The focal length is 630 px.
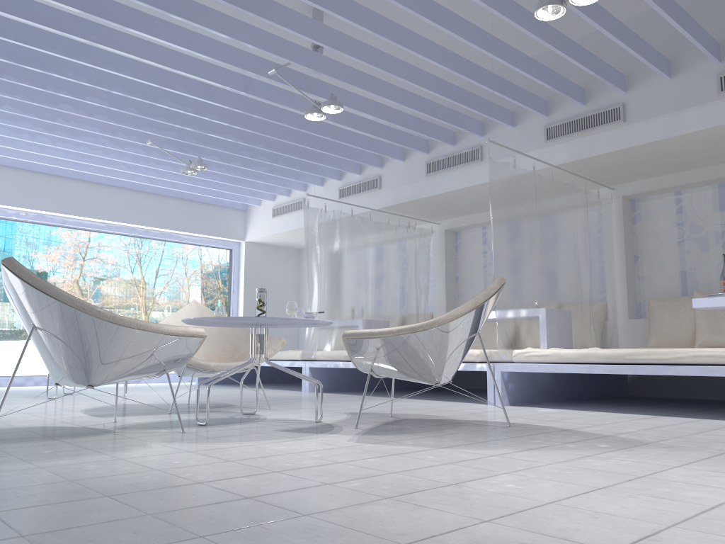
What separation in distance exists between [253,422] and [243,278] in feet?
19.4

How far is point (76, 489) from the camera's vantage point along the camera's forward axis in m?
1.61

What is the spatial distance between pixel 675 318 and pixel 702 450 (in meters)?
3.42

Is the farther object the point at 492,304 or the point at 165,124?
the point at 165,124

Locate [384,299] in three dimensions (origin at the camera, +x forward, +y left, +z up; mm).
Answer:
(6946, -239, -302)

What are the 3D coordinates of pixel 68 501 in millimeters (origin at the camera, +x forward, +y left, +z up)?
(1478, 692, -541)

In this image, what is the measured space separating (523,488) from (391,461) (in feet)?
1.76

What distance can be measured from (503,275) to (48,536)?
3933 mm

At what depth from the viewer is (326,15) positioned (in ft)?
16.6

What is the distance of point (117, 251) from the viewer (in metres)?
9.60

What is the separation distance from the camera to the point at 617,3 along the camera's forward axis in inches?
192

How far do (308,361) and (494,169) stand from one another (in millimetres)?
2612

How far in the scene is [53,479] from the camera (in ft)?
5.70

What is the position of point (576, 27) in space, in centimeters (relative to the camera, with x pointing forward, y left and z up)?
(525, -179, 204)

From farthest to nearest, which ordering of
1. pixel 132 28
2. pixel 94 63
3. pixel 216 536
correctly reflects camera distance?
1. pixel 94 63
2. pixel 132 28
3. pixel 216 536

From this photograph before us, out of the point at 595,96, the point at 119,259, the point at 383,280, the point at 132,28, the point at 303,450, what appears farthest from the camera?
the point at 119,259

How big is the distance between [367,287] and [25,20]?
3.93 m

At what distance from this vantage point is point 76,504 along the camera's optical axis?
1.45 metres

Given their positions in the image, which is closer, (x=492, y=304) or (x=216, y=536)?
(x=216, y=536)

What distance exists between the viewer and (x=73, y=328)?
259cm

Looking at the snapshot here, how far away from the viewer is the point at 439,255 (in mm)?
7659

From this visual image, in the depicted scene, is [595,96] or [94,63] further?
[595,96]

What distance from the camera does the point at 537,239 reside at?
5073 mm
